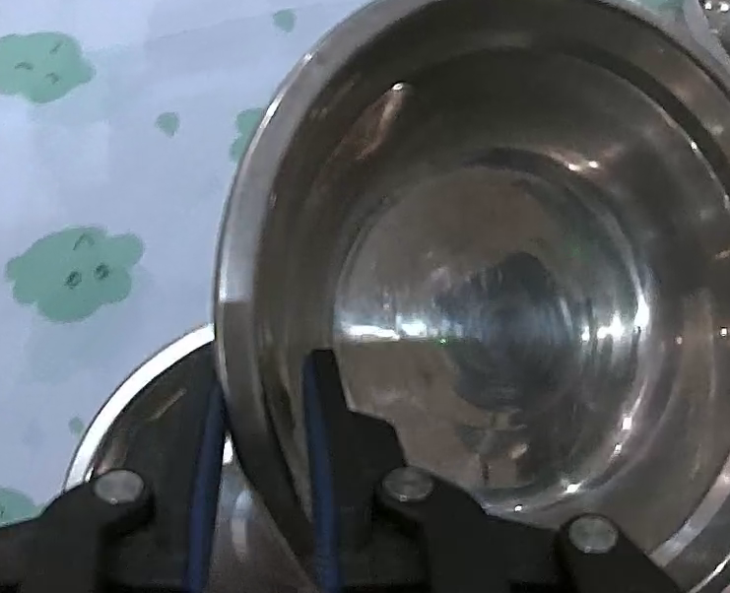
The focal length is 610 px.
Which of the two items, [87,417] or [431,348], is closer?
[431,348]

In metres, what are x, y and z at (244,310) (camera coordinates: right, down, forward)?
(-0.022, 0.003, 0.112)

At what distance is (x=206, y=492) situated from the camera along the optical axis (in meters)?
0.084

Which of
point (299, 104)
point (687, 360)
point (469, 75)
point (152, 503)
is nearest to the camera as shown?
point (152, 503)

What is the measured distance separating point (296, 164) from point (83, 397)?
0.582 feet

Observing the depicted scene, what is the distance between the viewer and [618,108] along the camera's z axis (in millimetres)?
173

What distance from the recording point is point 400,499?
0.081 m

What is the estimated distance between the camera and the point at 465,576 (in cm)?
6.7

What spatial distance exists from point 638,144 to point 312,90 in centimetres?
11.5

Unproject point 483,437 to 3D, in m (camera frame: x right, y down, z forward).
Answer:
(0.037, 0.043, 0.179)

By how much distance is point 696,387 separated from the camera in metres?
0.175

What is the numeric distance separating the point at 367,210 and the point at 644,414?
0.113 metres

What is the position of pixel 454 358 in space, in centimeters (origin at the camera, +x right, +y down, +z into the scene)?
(2.7, 1.9, 18.0)

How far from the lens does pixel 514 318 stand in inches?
7.25

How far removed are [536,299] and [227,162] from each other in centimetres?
16.5

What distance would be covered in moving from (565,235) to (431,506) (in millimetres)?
131

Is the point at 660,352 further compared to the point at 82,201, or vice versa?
the point at 82,201

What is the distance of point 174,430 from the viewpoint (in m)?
0.094

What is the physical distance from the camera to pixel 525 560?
7.6 centimetres

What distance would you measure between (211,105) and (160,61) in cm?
4.0

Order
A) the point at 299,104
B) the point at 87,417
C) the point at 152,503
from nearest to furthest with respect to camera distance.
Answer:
the point at 152,503 < the point at 299,104 < the point at 87,417

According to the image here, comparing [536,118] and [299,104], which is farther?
[536,118]

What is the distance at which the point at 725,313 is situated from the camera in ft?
0.571
